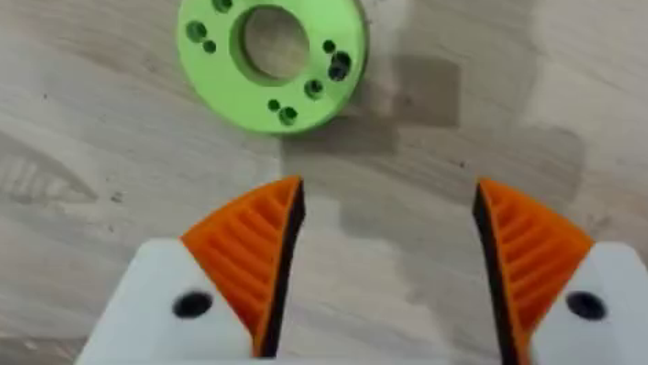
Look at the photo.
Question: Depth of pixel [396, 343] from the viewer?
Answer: 0.324 metres.

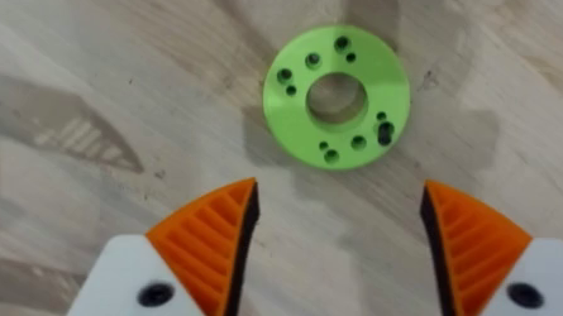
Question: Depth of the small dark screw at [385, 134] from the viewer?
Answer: 0.280 metres.

